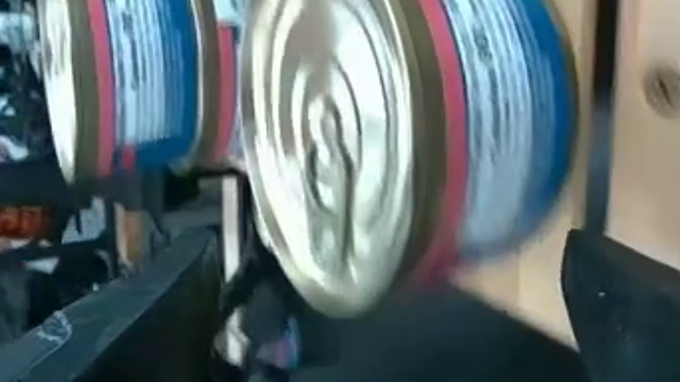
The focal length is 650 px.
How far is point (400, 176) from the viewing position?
0.123 metres

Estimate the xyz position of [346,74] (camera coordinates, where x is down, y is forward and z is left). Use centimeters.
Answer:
(-2.4, 13.3, -0.2)

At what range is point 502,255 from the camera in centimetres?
15.7

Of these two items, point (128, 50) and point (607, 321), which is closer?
point (607, 321)

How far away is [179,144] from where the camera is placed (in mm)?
229

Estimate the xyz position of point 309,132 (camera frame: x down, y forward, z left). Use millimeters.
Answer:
(-13, 147, 7)

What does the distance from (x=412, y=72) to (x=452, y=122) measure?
0.012 meters

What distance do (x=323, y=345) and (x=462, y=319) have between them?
26.1cm

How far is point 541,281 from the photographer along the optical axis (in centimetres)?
15.5

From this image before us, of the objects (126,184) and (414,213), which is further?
(126,184)

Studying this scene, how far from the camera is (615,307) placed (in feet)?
0.297

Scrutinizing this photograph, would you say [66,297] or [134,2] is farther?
[66,297]

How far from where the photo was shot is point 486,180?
0.129 metres

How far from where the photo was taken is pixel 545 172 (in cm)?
13.6

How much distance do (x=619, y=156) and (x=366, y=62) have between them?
0.054 m

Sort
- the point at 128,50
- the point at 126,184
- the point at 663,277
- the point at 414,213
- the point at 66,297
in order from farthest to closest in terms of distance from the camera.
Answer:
1. the point at 126,184
2. the point at 66,297
3. the point at 128,50
4. the point at 414,213
5. the point at 663,277

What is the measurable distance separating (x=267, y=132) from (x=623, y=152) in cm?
8.4

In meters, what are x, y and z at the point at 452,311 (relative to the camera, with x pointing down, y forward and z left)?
(0.087, 0.475, -0.082)

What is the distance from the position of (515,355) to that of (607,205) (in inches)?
12.06

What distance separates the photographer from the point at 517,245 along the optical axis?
0.152m

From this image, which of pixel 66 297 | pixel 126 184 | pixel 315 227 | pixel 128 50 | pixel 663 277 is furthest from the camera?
pixel 126 184

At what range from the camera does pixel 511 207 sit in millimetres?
137

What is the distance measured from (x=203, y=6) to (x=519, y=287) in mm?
137
